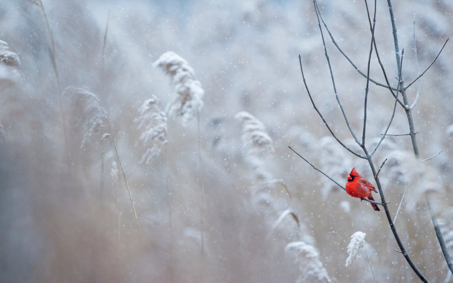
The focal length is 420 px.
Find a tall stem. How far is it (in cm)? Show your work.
Position in the image: (201, 180)
Endpoints: (198, 111), (203, 255)
Apparent size = √((203 − 198)² + (255 − 111)²) = 144 px
Physical size ≈ 82.9 cm
Depth = focal length × physical size ÷ apparent size = 420 × 82.9 ÷ 144 = 241.8 cm
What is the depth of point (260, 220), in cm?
237.1
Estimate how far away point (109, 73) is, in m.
2.437
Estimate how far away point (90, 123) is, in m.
2.419
